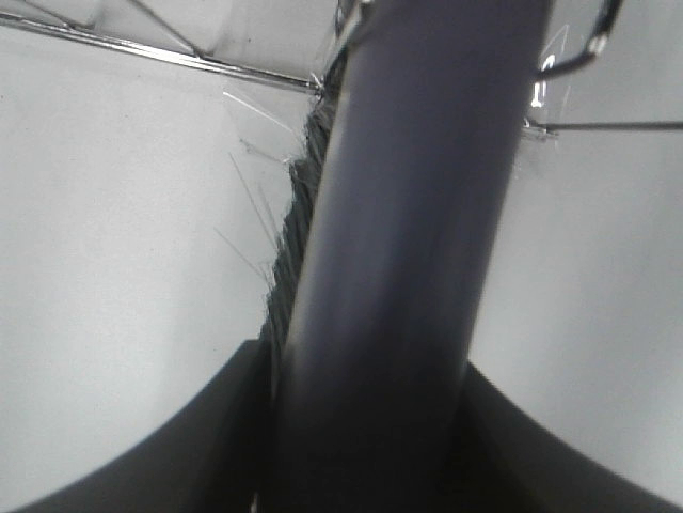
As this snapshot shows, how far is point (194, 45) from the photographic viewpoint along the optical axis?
6.48 inches

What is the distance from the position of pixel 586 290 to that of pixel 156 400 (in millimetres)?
159

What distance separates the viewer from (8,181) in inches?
6.82

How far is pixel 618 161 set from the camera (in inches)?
6.98

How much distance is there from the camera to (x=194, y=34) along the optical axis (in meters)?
0.164

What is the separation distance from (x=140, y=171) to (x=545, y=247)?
138 millimetres

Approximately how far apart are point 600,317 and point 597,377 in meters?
0.024

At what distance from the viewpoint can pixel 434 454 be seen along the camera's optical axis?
9.0 centimetres

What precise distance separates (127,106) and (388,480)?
0.449ft

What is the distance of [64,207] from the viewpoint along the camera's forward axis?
0.176 metres

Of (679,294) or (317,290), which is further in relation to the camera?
(679,294)

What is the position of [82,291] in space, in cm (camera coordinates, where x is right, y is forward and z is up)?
(-8.8, 18.4, -1.8)

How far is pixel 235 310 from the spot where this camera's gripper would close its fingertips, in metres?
0.077

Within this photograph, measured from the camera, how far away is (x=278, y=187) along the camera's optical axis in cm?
17.6

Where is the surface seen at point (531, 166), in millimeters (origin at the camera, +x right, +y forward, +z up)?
(63, 177, 24)

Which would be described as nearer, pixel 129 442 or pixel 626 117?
pixel 626 117

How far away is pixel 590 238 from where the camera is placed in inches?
7.25

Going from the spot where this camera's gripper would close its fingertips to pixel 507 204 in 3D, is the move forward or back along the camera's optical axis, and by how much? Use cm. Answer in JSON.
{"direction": "forward", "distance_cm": 6.0}

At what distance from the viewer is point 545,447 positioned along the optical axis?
7.6 centimetres

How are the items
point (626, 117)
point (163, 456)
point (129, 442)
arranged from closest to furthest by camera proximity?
point (163, 456) < point (626, 117) < point (129, 442)

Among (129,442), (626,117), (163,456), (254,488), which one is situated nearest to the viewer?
(163,456)

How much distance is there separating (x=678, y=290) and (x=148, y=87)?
0.191m

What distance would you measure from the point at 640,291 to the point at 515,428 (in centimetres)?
13.4

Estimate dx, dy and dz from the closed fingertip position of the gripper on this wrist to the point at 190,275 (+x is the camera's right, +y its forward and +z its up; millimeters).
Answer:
(-52, 63, 19)

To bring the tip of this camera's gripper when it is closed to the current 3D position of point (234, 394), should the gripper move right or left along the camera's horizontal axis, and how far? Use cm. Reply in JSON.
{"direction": "left", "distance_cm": 1.8}

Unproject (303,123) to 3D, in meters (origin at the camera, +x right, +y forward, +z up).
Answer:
(-0.012, 0.171, 0.037)

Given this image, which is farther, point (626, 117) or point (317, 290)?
point (626, 117)
